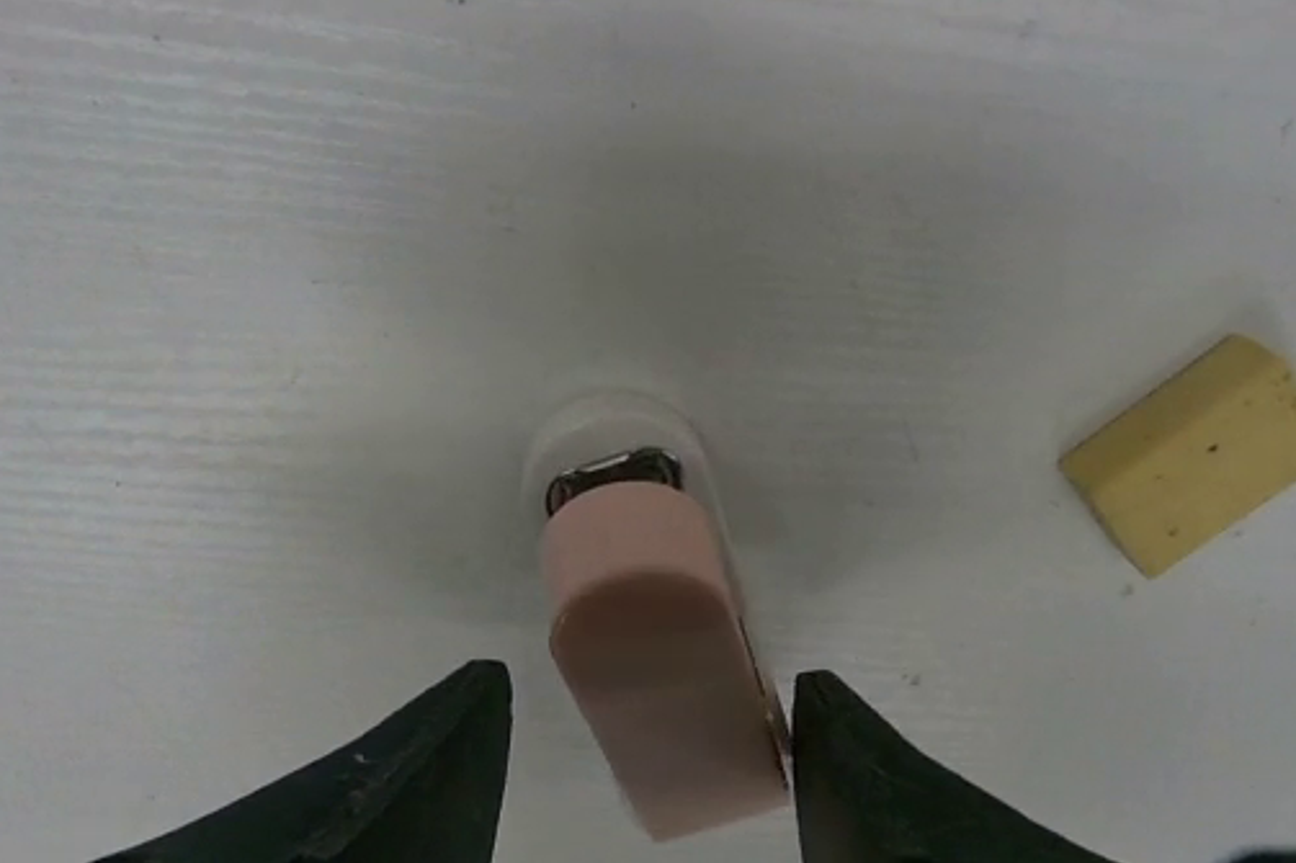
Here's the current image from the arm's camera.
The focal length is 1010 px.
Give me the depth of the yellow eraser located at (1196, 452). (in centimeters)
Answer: 14.5 centimeters
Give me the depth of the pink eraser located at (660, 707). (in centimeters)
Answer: 12.7 centimeters
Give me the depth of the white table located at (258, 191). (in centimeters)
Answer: 12.1 centimeters
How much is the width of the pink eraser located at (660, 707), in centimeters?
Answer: 2.2 centimeters
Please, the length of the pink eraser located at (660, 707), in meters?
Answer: 0.054 meters
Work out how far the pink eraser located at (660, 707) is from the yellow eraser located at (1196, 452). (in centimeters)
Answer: 8.7 centimeters
